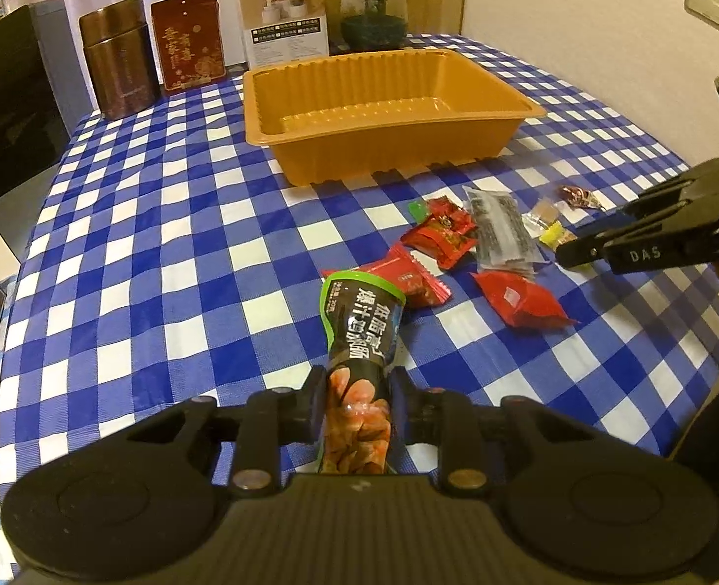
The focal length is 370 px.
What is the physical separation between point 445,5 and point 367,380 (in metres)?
0.89

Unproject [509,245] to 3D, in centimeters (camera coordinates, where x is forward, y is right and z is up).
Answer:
(23.6, 10.3, 3.2)

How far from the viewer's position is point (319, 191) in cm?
30.8

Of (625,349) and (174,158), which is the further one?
(174,158)

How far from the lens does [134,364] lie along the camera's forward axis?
0.648 feet

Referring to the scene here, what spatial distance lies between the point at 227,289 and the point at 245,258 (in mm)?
30

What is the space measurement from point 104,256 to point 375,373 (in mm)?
255

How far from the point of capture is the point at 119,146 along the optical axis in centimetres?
38.5

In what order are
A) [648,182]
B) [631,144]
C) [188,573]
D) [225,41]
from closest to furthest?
[188,573], [648,182], [631,144], [225,41]

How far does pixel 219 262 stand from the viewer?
0.25m

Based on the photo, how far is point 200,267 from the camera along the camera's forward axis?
0.25 m

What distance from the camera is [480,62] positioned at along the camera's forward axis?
57.1 centimetres

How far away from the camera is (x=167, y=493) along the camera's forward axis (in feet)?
0.17

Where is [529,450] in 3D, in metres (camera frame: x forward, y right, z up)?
(0.066, 0.035, -0.033)

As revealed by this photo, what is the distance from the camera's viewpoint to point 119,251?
0.26m

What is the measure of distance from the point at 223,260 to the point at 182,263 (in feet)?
0.11

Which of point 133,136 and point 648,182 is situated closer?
point 648,182

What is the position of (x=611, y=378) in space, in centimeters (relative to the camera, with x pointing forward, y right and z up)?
(19.0, 16.1, -5.6)

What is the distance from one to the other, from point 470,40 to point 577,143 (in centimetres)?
50.2

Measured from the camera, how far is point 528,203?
0.977ft

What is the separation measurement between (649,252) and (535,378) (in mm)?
100

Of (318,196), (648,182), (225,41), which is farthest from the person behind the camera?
(225,41)
